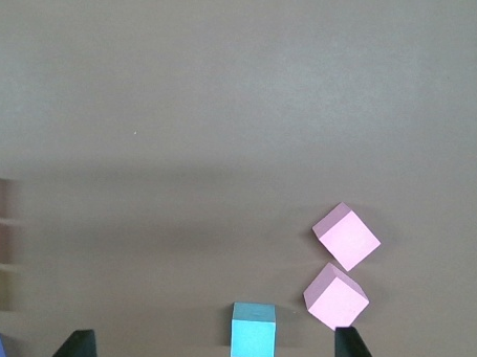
Q: How far forward until the jaws are level with the blue block located at (254,319)?
A: 38.8 centimeters.
Q: How far in front of the end effector tip, along its axis, is the pink block located at (340,230)?
A: 37.0 centimeters.
Q: Compared with the jaws, is the pink block located at (340,230) on the left or the right?
A: Right.
Q: Tell me the sideways offset of the blue block located at (254,319) relative to the end effector.
A: Right by 2.9 centimeters.
